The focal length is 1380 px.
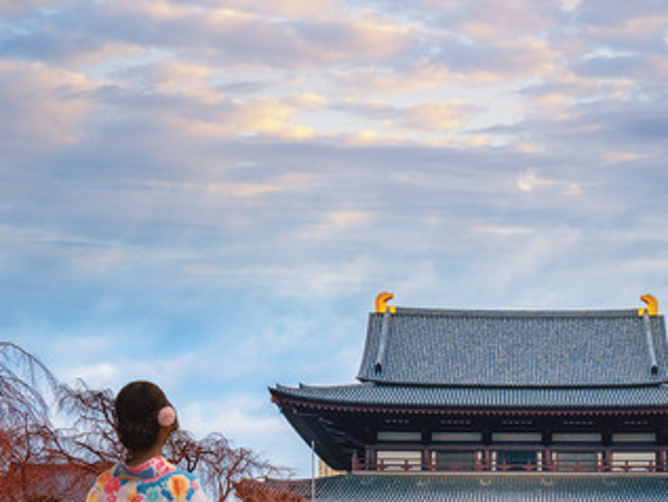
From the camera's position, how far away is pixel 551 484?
139ft

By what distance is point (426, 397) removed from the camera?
44112mm

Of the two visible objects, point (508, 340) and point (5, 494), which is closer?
point (5, 494)

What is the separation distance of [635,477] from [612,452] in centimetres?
112

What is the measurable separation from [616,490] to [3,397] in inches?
1130

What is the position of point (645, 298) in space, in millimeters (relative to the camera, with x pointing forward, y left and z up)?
(49806, -11439, -1761)

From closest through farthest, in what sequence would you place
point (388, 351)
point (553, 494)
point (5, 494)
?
point (5, 494) < point (553, 494) < point (388, 351)

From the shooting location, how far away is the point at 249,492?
119 ft

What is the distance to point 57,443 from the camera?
931 inches

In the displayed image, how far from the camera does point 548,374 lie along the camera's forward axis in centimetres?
4750

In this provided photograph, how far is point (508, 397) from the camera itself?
145ft

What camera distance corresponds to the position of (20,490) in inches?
912

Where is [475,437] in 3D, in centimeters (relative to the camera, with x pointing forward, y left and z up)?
(4363, -448, -592)

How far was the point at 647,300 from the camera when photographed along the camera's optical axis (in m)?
49.7

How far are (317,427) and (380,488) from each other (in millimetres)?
4458

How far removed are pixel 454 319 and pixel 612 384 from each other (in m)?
7.68

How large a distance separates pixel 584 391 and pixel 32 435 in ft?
96.0

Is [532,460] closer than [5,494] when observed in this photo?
No

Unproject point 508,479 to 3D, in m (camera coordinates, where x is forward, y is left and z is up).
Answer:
(42.49, -5.41, -7.09)

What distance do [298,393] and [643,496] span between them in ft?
35.9

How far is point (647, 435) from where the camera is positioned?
143 ft

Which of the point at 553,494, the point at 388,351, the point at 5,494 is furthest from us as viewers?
the point at 388,351

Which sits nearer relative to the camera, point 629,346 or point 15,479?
point 15,479
